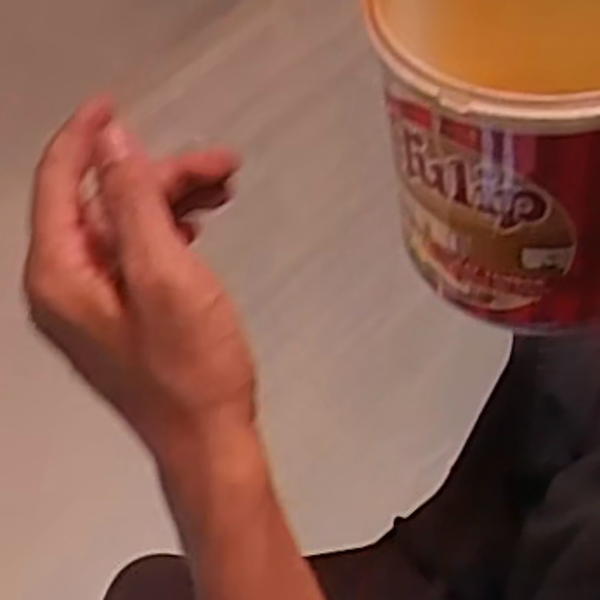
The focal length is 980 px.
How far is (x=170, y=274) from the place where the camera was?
33.6 cm

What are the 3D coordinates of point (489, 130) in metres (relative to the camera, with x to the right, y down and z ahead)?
(0.086, -0.077, 0.439)

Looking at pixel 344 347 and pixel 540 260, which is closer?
pixel 540 260

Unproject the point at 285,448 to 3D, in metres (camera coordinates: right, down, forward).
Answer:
(-0.021, 0.222, 1.503)

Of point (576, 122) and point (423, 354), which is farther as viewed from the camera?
point (423, 354)

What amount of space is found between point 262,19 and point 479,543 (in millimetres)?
447

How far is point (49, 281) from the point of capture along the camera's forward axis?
1.164 ft

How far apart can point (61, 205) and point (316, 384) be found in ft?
3.630

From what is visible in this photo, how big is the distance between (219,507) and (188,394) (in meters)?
0.043

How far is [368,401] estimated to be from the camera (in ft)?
5.232

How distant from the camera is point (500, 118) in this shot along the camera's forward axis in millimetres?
423

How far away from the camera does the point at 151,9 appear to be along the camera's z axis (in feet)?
2.330

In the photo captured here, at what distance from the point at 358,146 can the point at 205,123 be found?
276 mm

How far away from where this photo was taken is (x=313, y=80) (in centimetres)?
94.9

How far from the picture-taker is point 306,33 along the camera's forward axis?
2.876ft

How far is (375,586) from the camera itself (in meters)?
0.655

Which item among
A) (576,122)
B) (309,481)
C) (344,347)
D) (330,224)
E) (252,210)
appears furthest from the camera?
(309,481)

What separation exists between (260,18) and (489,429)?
379 millimetres

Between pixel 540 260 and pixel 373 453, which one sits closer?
pixel 540 260

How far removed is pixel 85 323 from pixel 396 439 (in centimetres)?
138.2

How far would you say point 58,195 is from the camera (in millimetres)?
374

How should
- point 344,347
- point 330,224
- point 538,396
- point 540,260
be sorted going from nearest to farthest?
point 540,260, point 538,396, point 330,224, point 344,347

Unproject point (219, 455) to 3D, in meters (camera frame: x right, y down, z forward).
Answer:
(-0.028, 0.054, 0.350)
